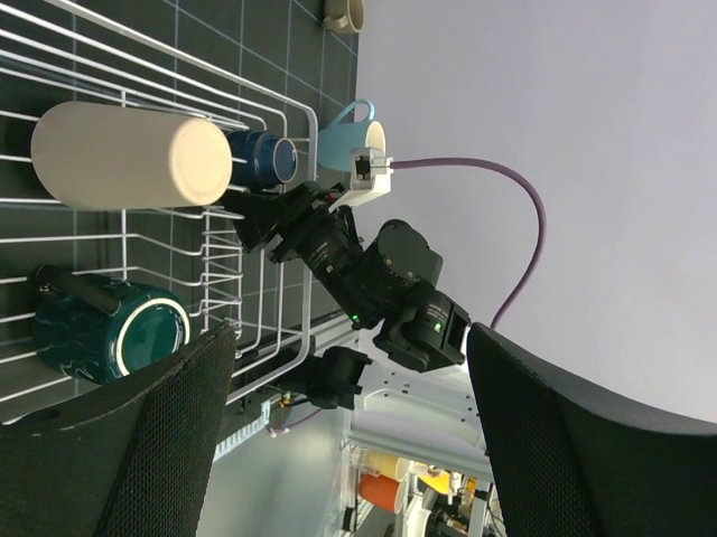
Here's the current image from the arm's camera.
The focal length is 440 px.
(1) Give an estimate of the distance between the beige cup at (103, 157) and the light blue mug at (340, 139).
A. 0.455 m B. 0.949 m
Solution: A.
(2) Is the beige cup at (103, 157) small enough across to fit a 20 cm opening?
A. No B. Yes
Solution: B.
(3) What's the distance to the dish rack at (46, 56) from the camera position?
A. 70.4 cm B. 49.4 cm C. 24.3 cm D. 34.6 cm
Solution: D.
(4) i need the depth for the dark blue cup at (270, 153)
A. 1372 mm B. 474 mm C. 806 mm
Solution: B.
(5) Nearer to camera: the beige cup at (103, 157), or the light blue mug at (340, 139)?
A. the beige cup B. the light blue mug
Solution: A.
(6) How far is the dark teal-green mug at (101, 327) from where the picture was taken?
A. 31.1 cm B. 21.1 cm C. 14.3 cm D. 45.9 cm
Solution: A.
